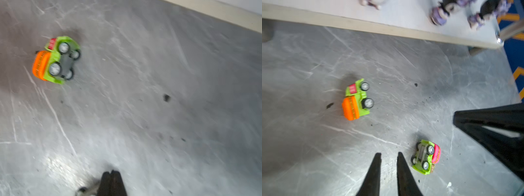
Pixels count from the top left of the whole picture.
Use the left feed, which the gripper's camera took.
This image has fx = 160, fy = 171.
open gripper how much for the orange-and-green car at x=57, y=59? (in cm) 4 centimetres
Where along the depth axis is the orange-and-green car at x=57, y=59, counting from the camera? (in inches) 7 inches
